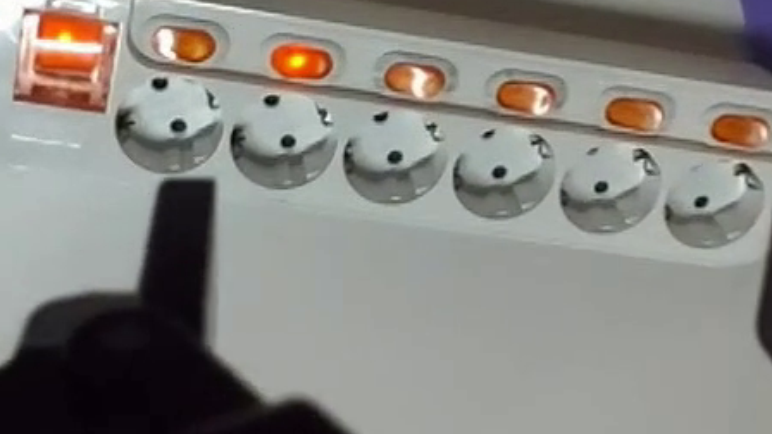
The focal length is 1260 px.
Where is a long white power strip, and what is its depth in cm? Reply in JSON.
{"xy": [455, 126], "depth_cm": 46.2}
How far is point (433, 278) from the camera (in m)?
0.535
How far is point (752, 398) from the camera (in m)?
0.577
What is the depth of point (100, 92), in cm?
44.6
